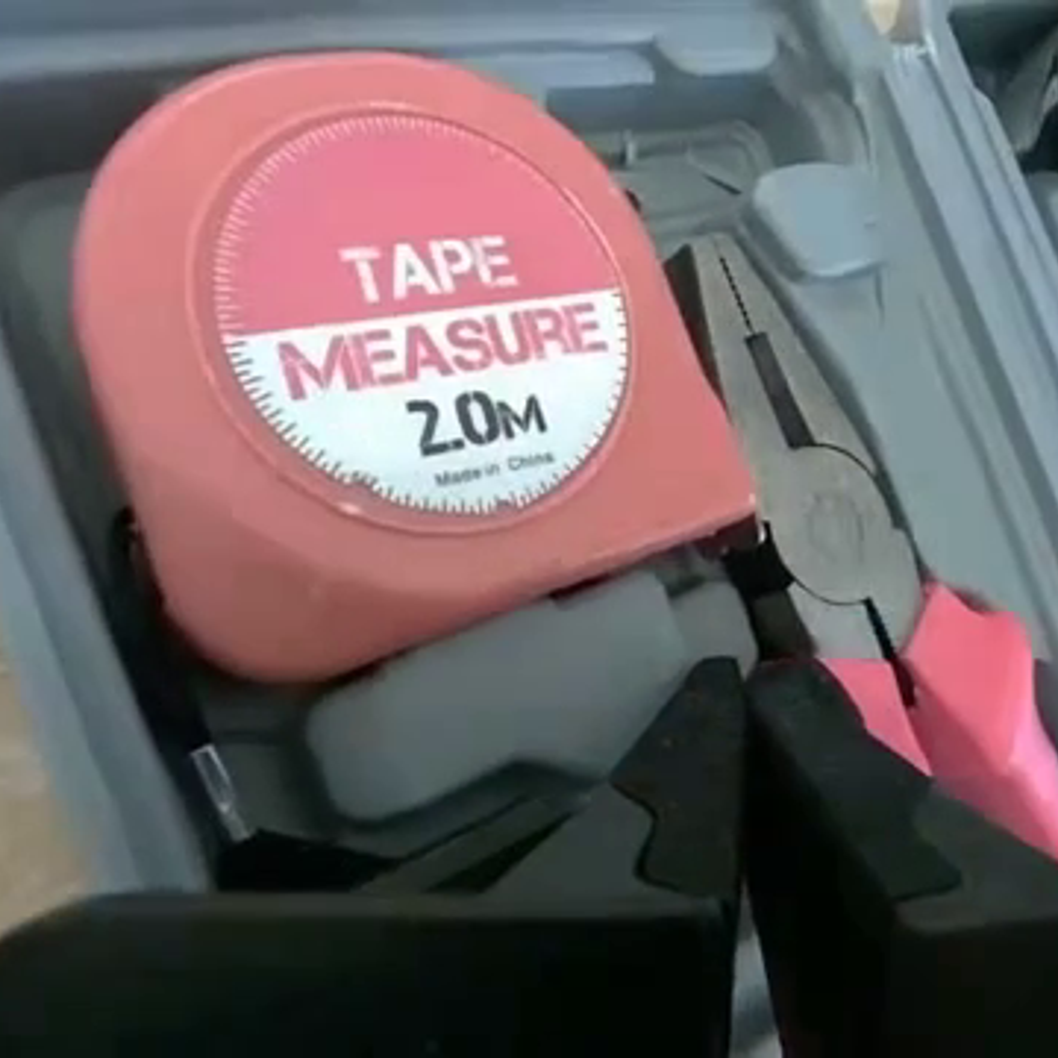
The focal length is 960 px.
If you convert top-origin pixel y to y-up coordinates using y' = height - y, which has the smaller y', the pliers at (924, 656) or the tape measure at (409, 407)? the pliers
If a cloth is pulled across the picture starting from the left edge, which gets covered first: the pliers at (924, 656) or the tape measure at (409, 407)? the tape measure
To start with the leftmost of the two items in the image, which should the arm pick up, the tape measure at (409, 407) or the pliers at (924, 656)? the tape measure
